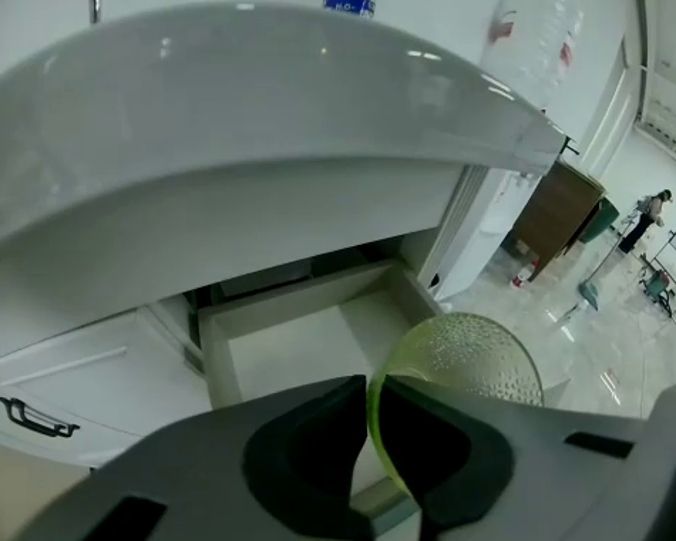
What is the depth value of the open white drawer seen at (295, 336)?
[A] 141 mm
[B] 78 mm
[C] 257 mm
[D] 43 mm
C
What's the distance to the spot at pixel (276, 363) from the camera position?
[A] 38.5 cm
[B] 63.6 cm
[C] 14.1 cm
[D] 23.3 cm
D
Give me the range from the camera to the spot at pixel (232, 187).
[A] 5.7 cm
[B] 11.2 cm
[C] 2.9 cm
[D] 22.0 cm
B
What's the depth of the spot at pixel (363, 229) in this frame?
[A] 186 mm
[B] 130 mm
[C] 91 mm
A
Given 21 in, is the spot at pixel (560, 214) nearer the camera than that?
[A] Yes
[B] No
B
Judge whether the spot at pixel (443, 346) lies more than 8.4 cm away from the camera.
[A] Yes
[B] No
A
